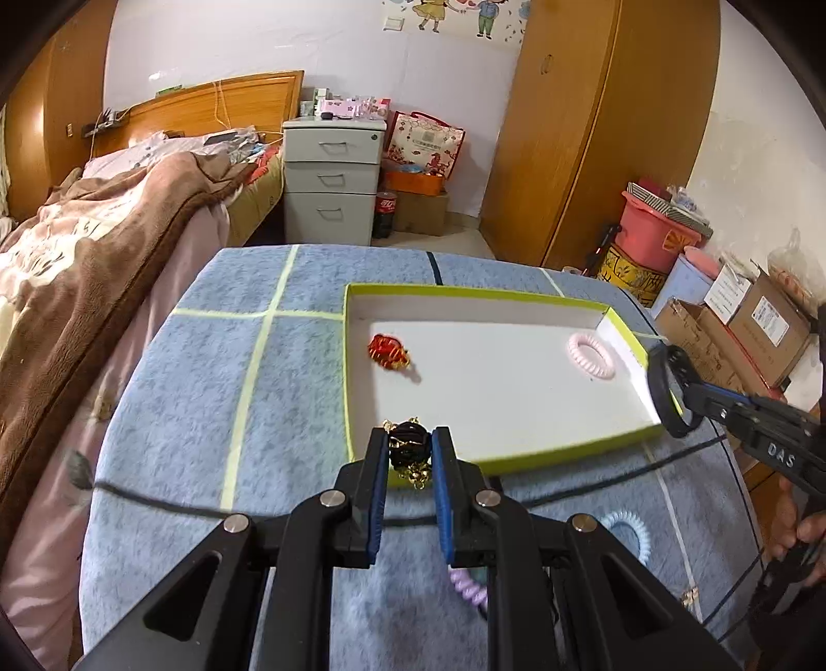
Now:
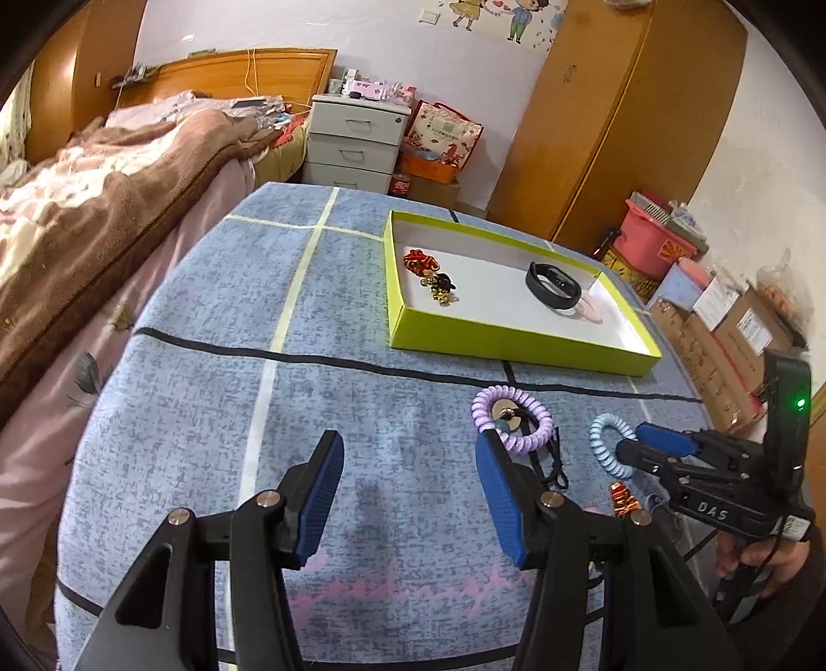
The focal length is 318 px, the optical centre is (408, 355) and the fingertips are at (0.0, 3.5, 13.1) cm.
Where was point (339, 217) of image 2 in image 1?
[296, 290]
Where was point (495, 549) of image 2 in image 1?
out of view
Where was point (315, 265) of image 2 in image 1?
[263, 376]
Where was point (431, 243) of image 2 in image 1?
[404, 314]
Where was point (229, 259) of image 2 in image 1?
[174, 378]
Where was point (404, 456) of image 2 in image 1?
[371, 620]
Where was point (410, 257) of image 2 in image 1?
[374, 347]
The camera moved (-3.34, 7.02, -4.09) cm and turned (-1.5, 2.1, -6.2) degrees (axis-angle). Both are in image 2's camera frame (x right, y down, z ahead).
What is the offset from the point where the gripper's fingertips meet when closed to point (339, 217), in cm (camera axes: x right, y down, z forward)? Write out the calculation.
Same point in image 1: (296, 290)
Lens distortion: too large to triangulate
Depth by eye ≈ 31.1 cm
Right of the camera ≈ -7.3 cm
Down from the camera ≈ -14.7 cm
Offset = (right, down, depth) - fingertips = (-7.3, -14.7, 31.1) - (0.0, 3.5, 13.1) = (-7.3, -18.2, 18.0) cm
Would closing now pinch that exact spot? no
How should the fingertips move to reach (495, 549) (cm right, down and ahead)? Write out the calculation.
Same point in image 1: out of view, so can't triangulate
Depth by eye ≈ 13.1 cm
Right of the camera ≈ 4.3 cm
Down from the camera ≈ 9.6 cm
Offset = (right, down, depth) - fingertips = (4.3, 9.6, 13.1) - (0.0, 3.5, 13.1) = (4.3, 6.1, 0.0) cm
Would closing now pinch that exact spot? no
